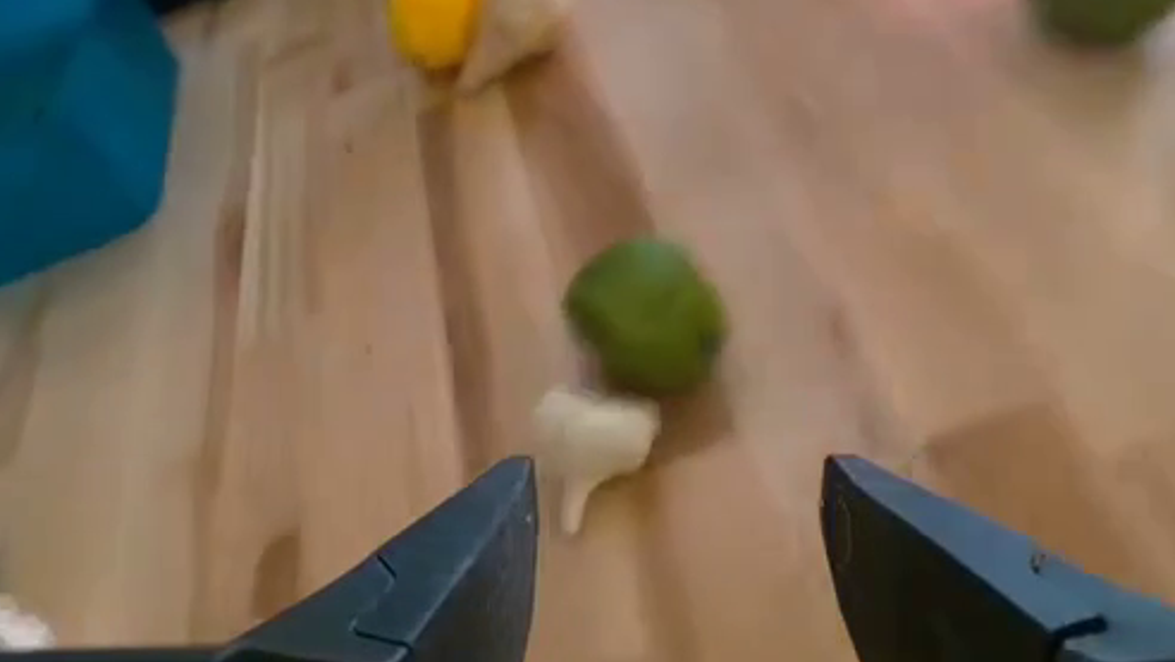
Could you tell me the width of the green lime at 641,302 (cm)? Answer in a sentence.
A gripper closing on the green lime at 641,302 needs an opening of about 4.0 cm.
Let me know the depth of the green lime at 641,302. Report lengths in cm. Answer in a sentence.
In this image, the depth of the green lime at 641,302 is roughly 22.5 cm.
